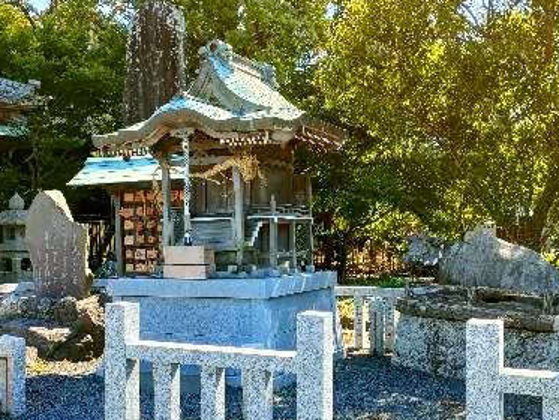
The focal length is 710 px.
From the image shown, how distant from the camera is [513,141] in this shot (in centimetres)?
1173

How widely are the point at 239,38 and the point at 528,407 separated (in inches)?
539

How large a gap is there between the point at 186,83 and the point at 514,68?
29.8 ft

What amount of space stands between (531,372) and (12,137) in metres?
17.4

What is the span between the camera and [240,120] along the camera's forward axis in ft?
24.6

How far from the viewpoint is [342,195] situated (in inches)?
672

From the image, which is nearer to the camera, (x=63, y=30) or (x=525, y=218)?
(x=525, y=218)

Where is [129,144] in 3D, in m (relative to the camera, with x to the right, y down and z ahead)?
(-1.71, -0.74, 8.19)

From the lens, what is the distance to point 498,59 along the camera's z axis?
11099 millimetres

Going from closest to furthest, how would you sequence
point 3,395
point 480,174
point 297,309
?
point 3,395, point 297,309, point 480,174

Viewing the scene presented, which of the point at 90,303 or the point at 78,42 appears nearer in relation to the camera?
the point at 90,303

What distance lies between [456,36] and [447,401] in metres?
6.81

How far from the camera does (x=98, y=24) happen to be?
2295cm

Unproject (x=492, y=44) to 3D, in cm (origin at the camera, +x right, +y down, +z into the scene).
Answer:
(328, -254, 1113)

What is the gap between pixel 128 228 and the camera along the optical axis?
52.6ft

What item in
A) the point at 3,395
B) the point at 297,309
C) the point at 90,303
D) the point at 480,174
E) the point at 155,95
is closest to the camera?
the point at 3,395

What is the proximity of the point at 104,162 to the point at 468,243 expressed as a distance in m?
10.1

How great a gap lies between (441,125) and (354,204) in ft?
15.9

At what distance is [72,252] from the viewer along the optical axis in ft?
35.5

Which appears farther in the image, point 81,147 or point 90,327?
point 81,147

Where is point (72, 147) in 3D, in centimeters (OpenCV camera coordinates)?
(-547, -163, 1897)

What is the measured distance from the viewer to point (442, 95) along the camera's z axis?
12.1 meters

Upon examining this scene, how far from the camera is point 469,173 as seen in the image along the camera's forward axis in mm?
12513
